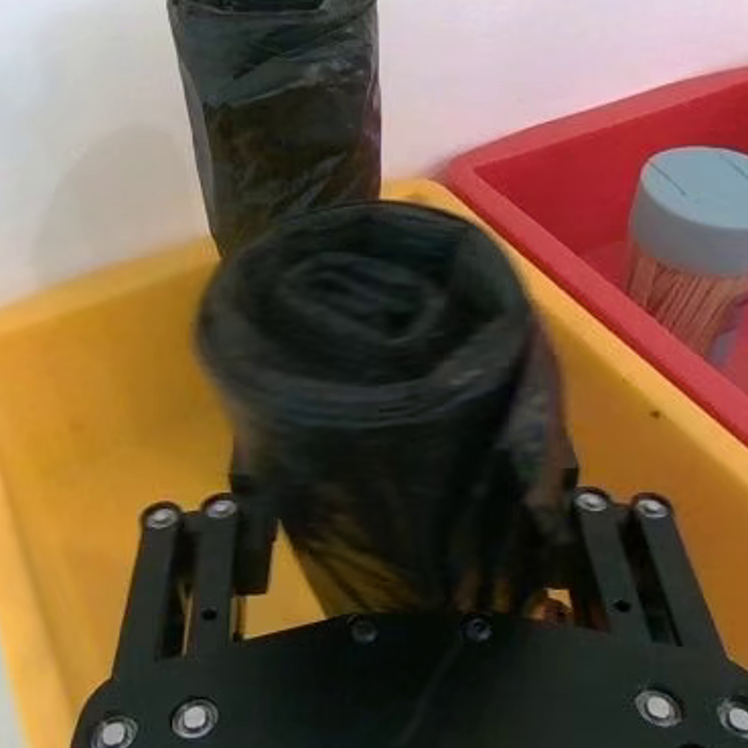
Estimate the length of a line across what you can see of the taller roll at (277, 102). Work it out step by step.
Actual span ≈ 4.5 cm
Endpoints: (190, 119), (377, 84)
Span in pixels = sqrt((377 - 190)^2 + (119 - 84)^2) = 190 px
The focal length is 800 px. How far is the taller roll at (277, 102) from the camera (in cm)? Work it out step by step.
Distance from the camera = focal length * actual span / span in pixels = 800 * 4.5 / 190 = 18.9 cm
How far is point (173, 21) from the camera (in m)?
0.181
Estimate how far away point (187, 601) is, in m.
0.137
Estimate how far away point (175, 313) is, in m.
0.265
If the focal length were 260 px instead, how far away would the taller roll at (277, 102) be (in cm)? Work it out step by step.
Distance from the camera = focal length * actual span / span in pixels = 260 * 4.5 / 190 = 6.2 cm
